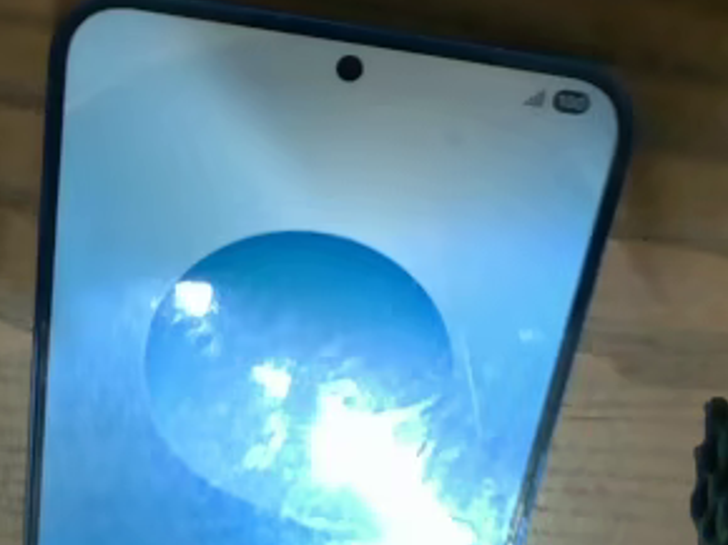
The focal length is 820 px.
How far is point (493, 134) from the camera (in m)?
0.105
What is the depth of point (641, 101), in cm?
11.2
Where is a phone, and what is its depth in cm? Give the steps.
Pixel: (330, 187)
Edges: (37, 301), (579, 336)
Size in the image = sqrt((579 - 37)**2 + (336 - 301)**2) = 543 px
Physical size ~ 7.5 cm
Depth = focal length * physical size / size in the image = 820 * 7.5 / 543 = 11.3 cm
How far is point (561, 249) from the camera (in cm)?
10.9
